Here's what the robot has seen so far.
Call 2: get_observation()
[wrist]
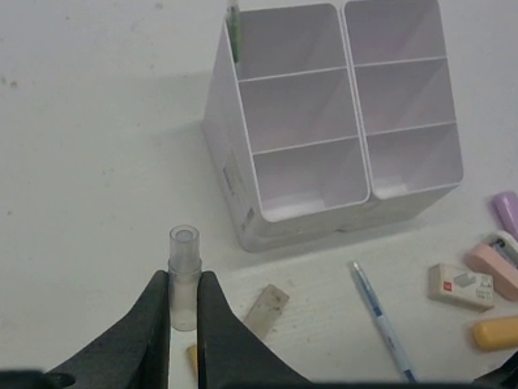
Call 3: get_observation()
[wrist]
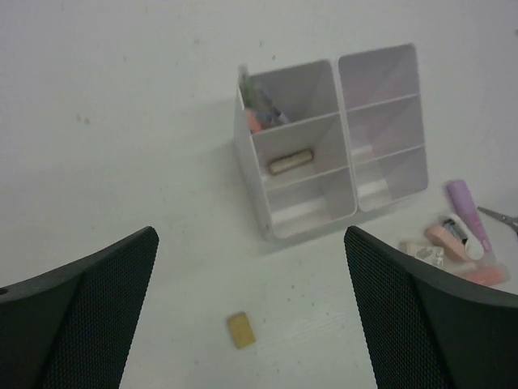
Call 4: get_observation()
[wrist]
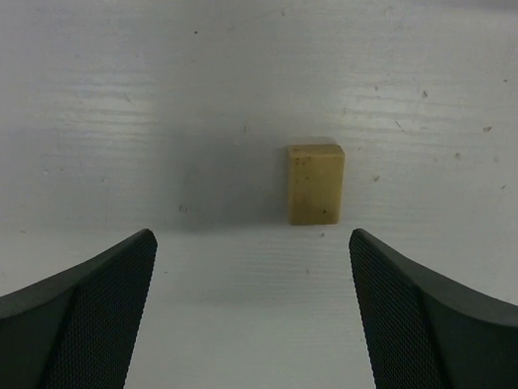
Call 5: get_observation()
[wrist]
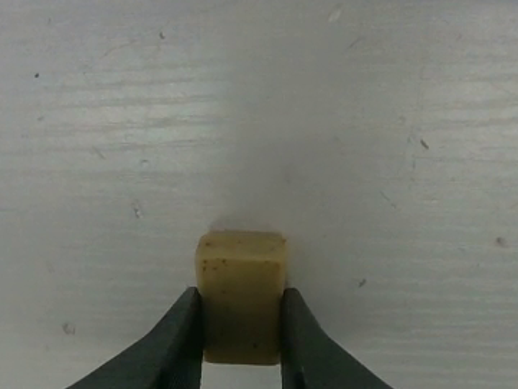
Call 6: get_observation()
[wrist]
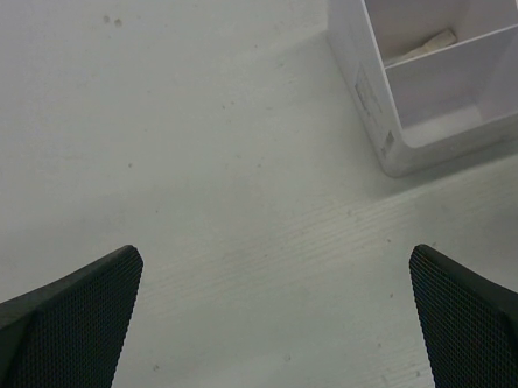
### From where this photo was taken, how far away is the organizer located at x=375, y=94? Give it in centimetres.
It's about 29.8 centimetres away.

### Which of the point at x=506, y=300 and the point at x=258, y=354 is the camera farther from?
The farther one is the point at x=258, y=354.

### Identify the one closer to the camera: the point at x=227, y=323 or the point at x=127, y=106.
Closer: the point at x=227, y=323

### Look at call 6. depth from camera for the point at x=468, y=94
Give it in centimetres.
34.2 centimetres from the camera.

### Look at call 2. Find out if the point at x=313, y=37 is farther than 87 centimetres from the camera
nope

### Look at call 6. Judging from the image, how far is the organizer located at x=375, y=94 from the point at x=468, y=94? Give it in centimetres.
It's about 9.7 centimetres.

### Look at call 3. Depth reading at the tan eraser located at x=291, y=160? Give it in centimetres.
39.4 centimetres or so.

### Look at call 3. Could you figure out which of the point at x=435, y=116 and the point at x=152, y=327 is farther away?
The point at x=435, y=116 is more distant.

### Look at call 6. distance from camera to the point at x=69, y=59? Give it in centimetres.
That's 39.8 centimetres.

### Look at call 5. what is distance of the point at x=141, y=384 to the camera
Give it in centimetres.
Somewhere near 8.6 centimetres.

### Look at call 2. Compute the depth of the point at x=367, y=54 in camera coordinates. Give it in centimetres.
It's 46.9 centimetres away.

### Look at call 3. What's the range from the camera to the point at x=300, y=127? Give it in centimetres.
Looks like 31.1 centimetres.

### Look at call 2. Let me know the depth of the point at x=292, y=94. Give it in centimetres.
The depth is 42.0 centimetres.

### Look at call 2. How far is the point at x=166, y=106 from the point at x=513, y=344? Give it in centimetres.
About 37.9 centimetres, straight-line.

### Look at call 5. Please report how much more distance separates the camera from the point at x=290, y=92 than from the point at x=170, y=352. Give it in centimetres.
by 2.7 centimetres

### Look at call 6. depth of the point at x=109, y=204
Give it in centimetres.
I'd say 35.9 centimetres.

